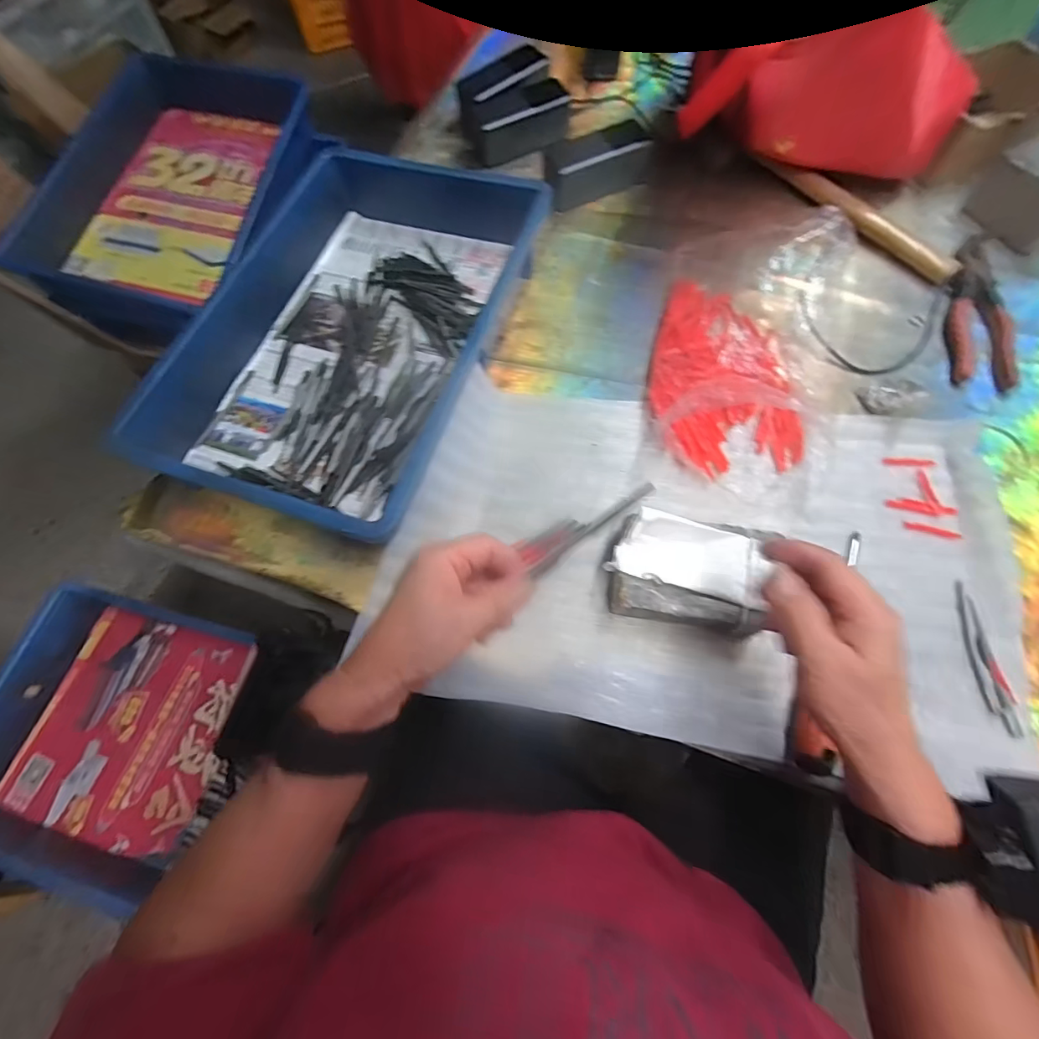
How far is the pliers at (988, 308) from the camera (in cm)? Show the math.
Opposite edges: (982, 235), (999, 394)
Actual size across the view ≈ 16.9 cm
Apparent size = sqrt((999 - 982)^2 + (394 - 235)^2) = 160 px
Focal length ≈ 480 px
Distance = focal length * actual size / apparent size = 480 * 16.9 / 160 = 50.7 cm
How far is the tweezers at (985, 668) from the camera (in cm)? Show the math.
Opposite edges: (954, 586), (1020, 738)
Actual size across the view ≈ 13.0 cm
Apparent size = sqrt((1020 - 954)^2 + (738 - 586)^2) = 166 px
Distance = focal length * actual size / apparent size = 480 * 13.0 / 166 = 37.6 cm
